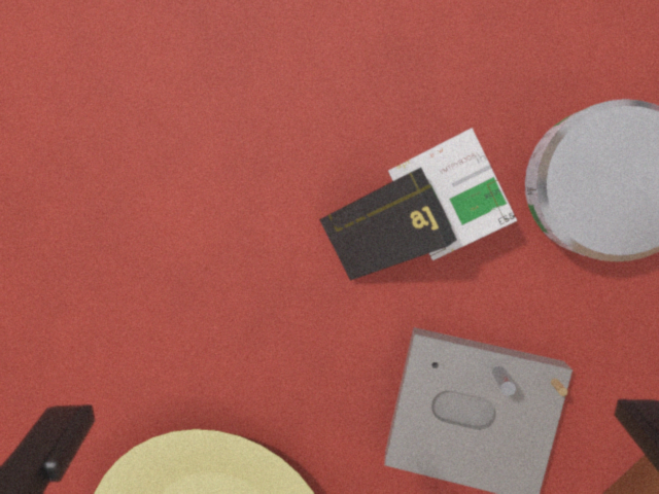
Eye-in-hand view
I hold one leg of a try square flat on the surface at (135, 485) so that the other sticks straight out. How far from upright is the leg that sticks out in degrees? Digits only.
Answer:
24
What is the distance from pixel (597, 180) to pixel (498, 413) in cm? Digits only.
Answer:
14
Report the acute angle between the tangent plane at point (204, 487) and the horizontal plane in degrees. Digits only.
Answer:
0
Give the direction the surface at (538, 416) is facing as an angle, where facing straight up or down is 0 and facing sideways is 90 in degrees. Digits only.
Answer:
0
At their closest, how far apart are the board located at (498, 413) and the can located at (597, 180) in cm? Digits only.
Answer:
7
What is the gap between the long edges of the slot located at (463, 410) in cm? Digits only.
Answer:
2
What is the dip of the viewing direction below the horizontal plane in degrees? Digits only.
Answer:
81
